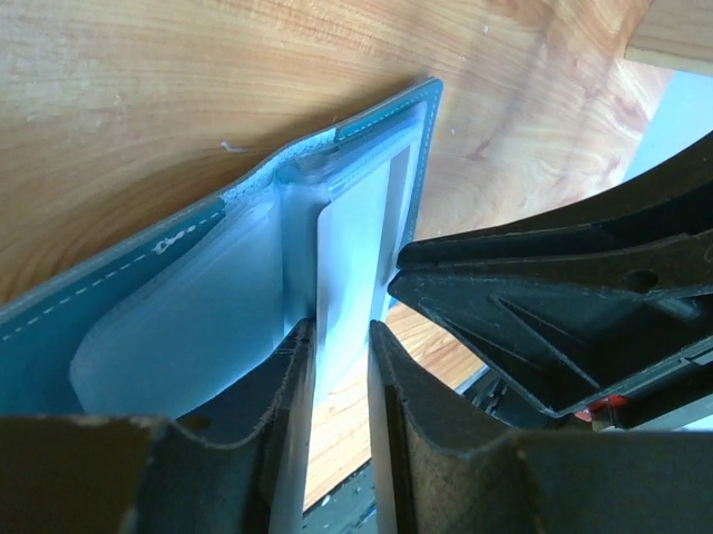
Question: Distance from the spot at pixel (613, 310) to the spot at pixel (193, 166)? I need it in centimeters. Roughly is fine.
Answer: 14 centimeters

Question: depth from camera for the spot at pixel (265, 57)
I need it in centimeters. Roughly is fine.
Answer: 11 centimeters

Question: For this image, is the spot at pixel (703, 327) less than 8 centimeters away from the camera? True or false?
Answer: false

